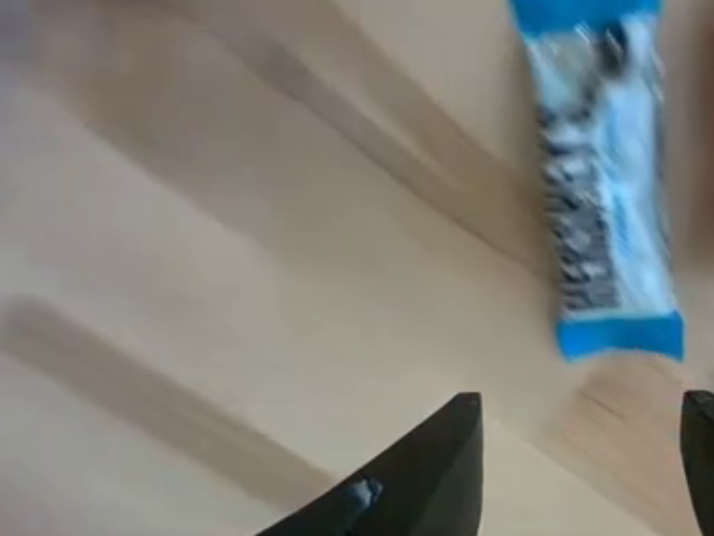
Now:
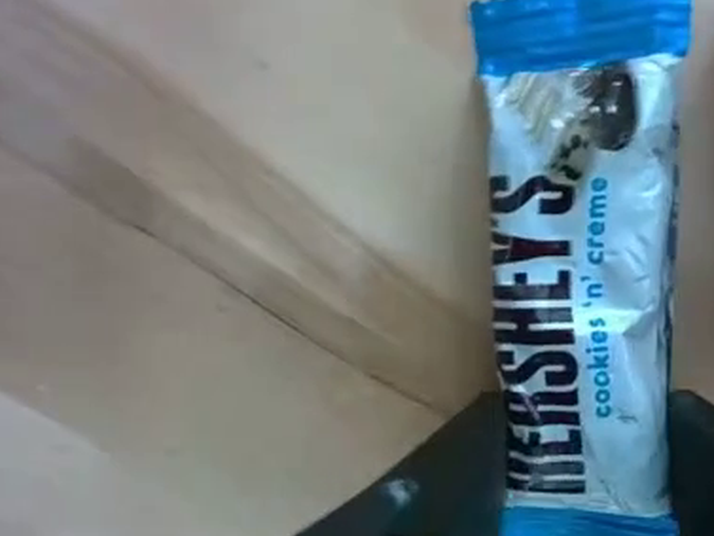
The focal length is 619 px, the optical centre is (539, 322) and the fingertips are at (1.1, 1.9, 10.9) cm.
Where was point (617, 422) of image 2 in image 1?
[634, 257]
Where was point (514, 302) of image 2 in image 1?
[559, 186]
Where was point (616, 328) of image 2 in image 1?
[628, 200]
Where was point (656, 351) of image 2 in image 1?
[654, 214]
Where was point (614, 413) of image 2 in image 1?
[632, 252]
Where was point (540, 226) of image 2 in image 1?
[574, 136]
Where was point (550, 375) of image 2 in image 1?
[587, 232]
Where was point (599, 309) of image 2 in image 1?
[616, 188]
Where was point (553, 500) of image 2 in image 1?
[598, 313]
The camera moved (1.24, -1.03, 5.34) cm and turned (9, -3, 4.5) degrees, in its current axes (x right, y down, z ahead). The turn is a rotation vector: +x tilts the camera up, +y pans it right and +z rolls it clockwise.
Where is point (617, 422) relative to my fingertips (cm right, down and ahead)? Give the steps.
In image 1: (634, 257)
Lens distortion: small
Without the rotation = (634, 257) rotated by (-9, 3, -4.5) degrees = (665, 346)
Disparity in y = 346 - 422 = -76 px
Pixels from centre = 346 - 322 = 24 px
Depth = (focal length · move down - pixels from centre · move ahead) / disparity = (619 · (-1.03) - 24 · 5.34) / (-76) = (-637.57 - 128.16) / (-76) = -765.73 / (-76) = 10.1 cm
Right of the camera = (x - centre x) · depth / focal length = (617 - 539) · 10.1 / 619 = 1.3 cm
Down from the camera = (y - centre y) · depth / focal length = (422 - 322) · 10.1 / 619 = 1.6 cm
Offset = (right, down, depth) - fingertips = (1.3, 1.6, 10.1) - (1.1, 1.9, 10.9) = (0.2, -0.3, -0.8) cm
Between the fingers? yes
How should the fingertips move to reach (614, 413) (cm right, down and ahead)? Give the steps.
In image 1: (632, 252)
Lens distortion: small
Without the rotation = (632, 252) rotated by (-9, 3, -4.5) degrees = (663, 341)
Disparity in y = 341 - 413 = -72 px
Pixels from centre = 341 - 322 = 19 px
Depth = (focal length · move down - pixels from centre · move ahead) / disparity = (619 · (-1.03) - 19 · 5.34) / (-72) = (-637.57 - 101.46) / (-72) = -739.03 / (-72) = 10.3 cm
Right of the camera = (x - centre x) · depth / focal length = (614 - 539) · 10.3 / 619 = 1.2 cm
Down from the camera = (y - centre y) · depth / focal length = (413 - 322) · 10.3 / 619 = 1.5 cm
Offset = (right, down, depth) - fingertips = (1.2, 1.5, 10.3) - (1.1, 1.9, 10.9) = (0.1, -0.4, -0.6) cm
Between the fingers? yes
